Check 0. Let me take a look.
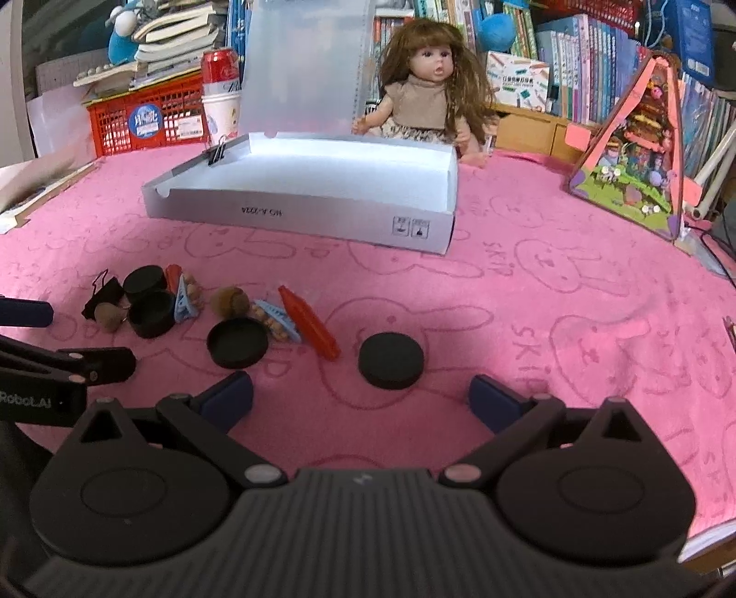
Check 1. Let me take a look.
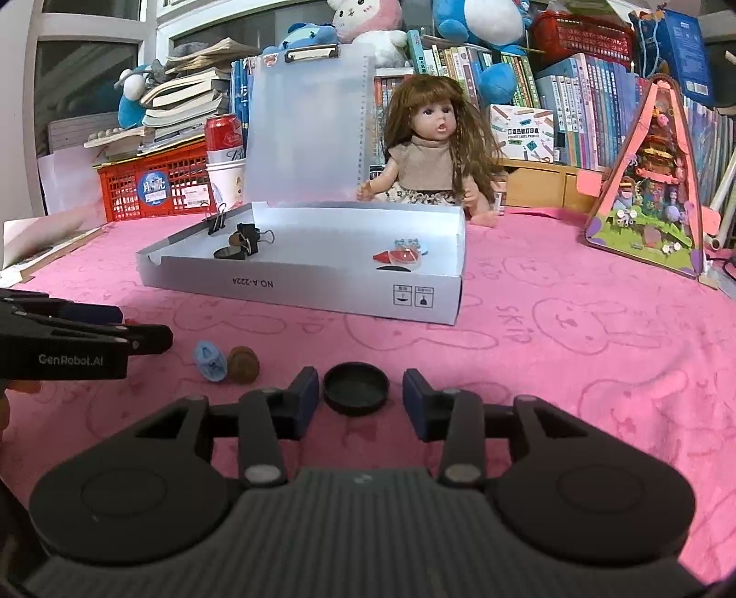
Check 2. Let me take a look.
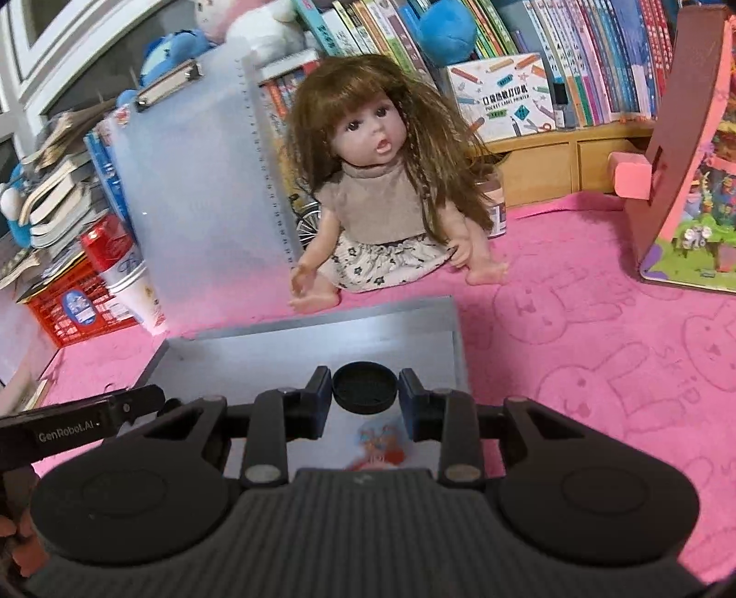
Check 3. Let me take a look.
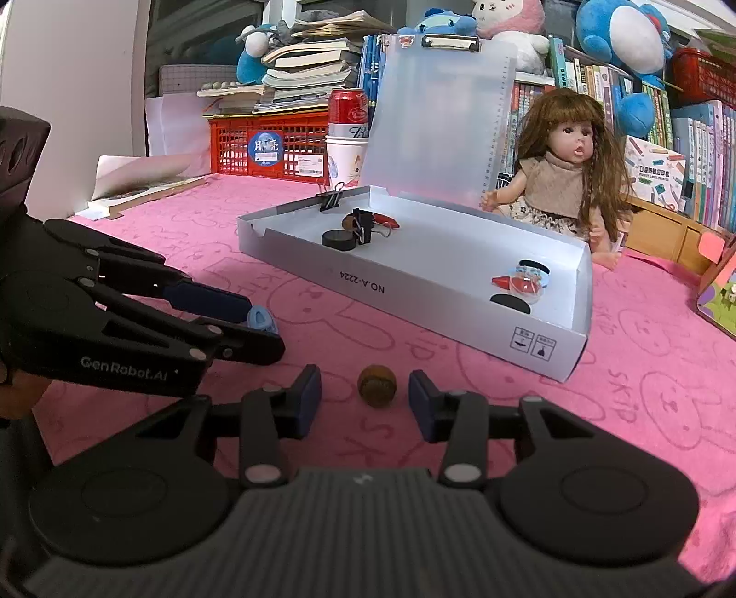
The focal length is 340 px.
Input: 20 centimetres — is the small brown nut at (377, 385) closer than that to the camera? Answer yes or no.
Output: yes
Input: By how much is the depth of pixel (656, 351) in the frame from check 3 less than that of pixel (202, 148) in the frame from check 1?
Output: 34.9 centimetres
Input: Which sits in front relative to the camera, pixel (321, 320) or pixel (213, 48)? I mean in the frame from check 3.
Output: pixel (321, 320)
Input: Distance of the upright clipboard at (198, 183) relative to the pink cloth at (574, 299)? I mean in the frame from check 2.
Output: ~40.2 centimetres
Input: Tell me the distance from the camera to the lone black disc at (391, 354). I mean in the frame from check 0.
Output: ~17.2 centimetres
